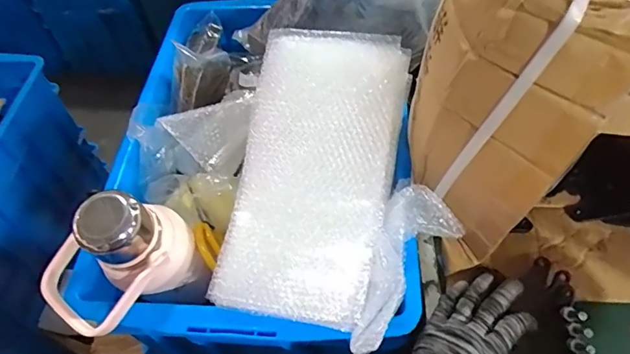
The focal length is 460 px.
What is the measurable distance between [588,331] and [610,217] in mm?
174

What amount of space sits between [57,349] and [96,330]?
0.651m

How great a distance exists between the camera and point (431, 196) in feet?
1.534

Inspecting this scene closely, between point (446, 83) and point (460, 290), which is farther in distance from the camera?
point (460, 290)

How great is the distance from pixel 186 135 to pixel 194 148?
2.1 cm

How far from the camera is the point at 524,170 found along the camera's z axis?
39.0 centimetres

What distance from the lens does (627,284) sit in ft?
1.580

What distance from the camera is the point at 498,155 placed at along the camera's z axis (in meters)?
0.400

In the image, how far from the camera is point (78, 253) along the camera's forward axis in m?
0.500

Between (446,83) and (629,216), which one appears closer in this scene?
(446,83)

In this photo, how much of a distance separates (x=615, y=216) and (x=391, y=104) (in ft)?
0.948

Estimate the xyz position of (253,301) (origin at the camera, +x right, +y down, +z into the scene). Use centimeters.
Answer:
(-6.0, 12.3, 45.0)

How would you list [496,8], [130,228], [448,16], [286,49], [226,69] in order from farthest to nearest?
[226,69] > [286,49] > [130,228] > [448,16] > [496,8]

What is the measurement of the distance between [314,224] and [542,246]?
260 mm

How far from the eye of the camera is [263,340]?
45.9 centimetres

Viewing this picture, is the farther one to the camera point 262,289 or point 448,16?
point 262,289

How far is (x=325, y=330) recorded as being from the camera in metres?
0.434

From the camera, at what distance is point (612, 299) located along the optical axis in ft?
1.544

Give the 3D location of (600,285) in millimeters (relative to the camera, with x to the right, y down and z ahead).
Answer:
(302, 115, 485)

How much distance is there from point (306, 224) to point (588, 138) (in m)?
0.262

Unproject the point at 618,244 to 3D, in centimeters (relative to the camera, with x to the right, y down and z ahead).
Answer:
(33.4, 7.5, 50.4)

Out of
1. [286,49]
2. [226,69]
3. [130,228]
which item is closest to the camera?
[130,228]

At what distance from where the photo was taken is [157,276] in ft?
1.563
